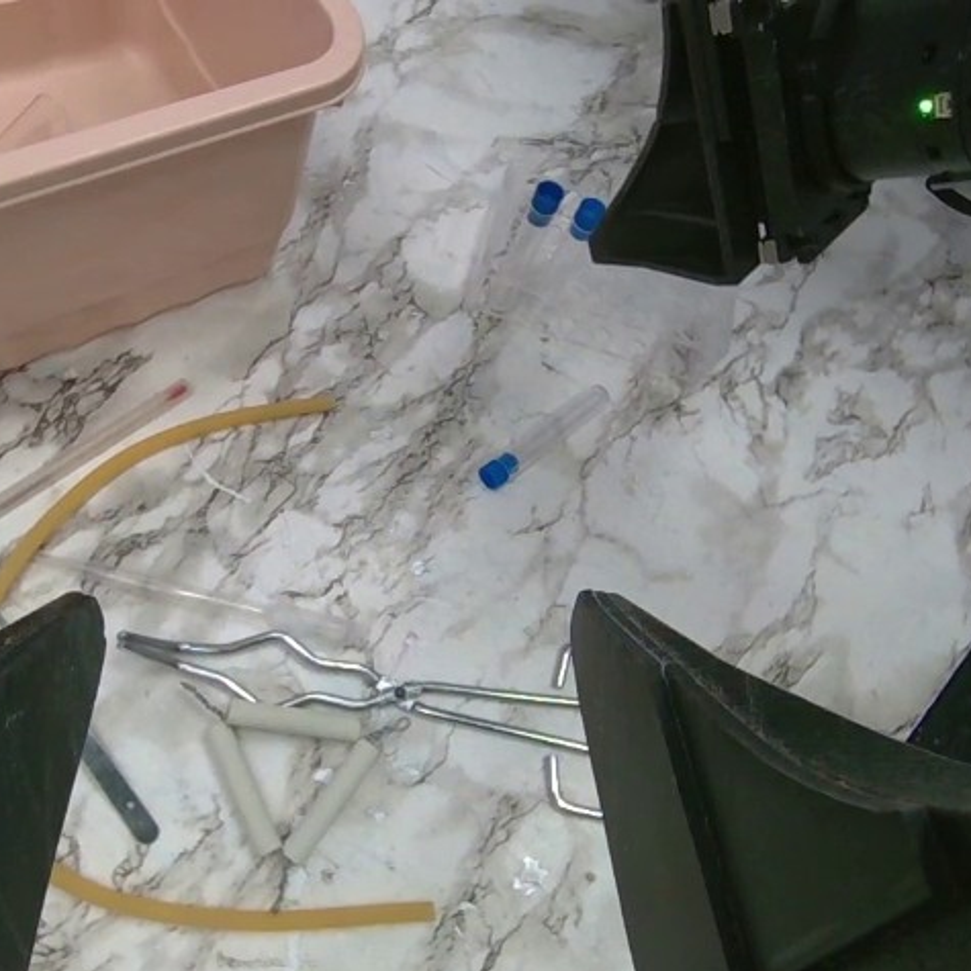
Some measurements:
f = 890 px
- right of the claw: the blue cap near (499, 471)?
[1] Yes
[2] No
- 1
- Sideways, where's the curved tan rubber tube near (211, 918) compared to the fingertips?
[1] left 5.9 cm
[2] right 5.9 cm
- 1
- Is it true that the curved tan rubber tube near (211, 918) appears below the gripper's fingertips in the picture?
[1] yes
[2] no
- 1
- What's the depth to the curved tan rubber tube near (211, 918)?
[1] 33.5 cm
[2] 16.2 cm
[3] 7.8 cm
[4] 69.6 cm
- 1
